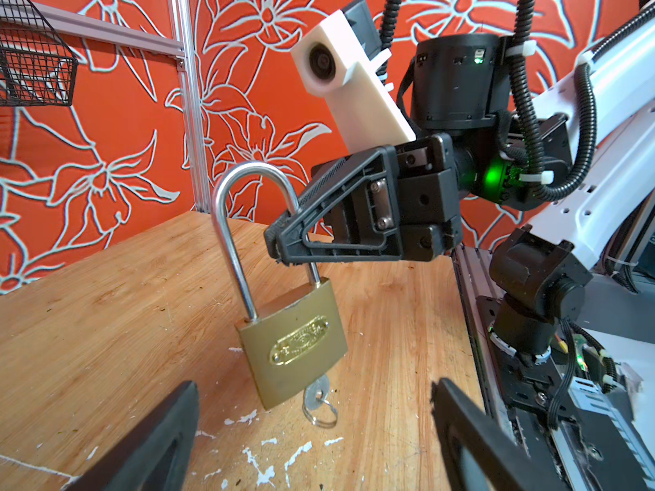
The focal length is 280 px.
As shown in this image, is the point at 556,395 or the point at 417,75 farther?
the point at 556,395

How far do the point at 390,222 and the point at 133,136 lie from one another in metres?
0.694

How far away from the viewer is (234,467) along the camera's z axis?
0.249 metres

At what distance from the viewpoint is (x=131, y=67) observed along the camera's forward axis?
1.886 ft

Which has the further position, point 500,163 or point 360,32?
point 500,163

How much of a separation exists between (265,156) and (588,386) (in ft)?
2.403

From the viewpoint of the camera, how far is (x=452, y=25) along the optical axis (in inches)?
20.87

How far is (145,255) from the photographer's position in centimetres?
55.2

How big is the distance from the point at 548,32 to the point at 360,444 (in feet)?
2.233

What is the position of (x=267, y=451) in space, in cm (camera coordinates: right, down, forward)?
(-5.7, 18.0, 26.2)

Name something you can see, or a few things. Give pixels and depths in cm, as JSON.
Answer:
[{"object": "silver key", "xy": [317, 393], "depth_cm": 31.2}, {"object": "brass padlock", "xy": [292, 345], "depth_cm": 14.4}]

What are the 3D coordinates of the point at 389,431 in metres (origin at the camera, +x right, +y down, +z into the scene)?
(0.061, 0.174, 0.286)

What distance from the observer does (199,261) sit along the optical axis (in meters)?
0.544

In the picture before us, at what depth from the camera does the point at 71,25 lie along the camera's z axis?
0.440m

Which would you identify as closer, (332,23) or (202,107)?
(332,23)

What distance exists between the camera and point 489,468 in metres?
0.070

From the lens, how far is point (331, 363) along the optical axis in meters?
0.160
